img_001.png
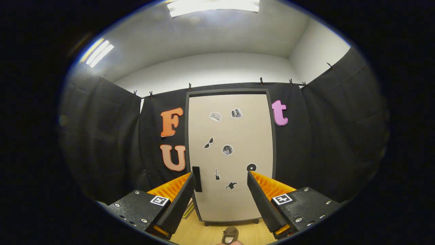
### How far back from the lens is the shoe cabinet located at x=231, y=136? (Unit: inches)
17.5 in

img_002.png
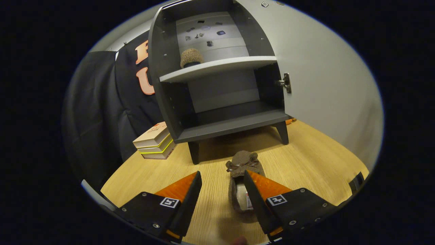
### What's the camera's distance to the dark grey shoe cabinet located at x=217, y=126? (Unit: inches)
12.5 in

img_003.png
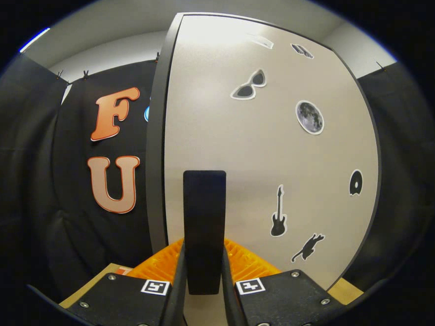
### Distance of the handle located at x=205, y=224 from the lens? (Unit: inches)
4.2 in

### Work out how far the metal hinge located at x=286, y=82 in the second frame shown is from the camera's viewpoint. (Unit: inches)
9.0 in

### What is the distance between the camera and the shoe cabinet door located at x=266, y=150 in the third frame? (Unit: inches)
6.2 in

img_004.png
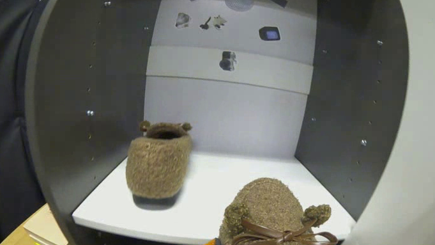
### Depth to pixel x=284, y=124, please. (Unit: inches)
16.6 in

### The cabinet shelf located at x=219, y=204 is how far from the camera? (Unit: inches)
9.0 in

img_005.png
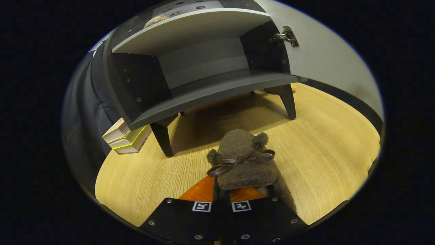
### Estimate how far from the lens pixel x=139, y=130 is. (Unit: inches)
12.3 in

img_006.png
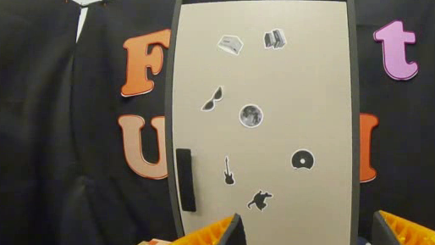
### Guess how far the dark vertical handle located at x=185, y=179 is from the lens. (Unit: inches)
21.3 in

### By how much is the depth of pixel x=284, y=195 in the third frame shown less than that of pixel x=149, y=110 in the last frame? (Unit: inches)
40.5 in

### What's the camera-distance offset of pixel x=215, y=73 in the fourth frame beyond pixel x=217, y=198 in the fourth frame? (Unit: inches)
6.2 in

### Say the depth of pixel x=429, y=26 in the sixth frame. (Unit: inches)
32.7 in

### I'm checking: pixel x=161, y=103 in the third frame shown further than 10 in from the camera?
No

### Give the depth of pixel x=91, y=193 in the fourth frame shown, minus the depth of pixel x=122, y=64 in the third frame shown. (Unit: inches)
-19.3 in

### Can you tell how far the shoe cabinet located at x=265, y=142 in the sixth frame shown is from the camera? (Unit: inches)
20.4 in

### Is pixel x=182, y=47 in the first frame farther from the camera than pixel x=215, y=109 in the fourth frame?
Yes

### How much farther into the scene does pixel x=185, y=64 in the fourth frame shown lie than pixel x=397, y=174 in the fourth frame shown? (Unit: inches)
10.1 in

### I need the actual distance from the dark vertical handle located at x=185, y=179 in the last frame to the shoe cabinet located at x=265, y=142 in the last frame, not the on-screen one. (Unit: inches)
7.0 in

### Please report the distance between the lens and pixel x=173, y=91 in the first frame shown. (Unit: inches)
45.2 in

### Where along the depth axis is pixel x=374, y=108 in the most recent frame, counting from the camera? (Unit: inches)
36.7 in

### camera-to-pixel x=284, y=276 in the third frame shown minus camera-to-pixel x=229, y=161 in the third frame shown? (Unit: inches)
-3.7 in

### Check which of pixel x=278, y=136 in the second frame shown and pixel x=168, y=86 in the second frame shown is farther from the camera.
Pixel x=278, y=136 in the second frame shown

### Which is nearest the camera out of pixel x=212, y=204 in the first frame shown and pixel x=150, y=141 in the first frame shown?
Pixel x=212, y=204 in the first frame shown

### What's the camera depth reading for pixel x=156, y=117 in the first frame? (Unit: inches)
43.1 in

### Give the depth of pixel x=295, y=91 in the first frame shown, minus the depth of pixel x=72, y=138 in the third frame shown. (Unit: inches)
12.4 in

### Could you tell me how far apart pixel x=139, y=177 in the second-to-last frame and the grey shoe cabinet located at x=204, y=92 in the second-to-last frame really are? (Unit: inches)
10.9 in

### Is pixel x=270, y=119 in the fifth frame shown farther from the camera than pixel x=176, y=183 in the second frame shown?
Yes

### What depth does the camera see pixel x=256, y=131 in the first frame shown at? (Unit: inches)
17.4 in

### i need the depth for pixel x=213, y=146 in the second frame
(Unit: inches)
16.9 in

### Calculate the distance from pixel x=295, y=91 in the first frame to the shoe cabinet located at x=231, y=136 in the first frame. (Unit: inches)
40.7 in

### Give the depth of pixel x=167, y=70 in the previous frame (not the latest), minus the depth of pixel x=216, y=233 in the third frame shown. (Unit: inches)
9.1 in

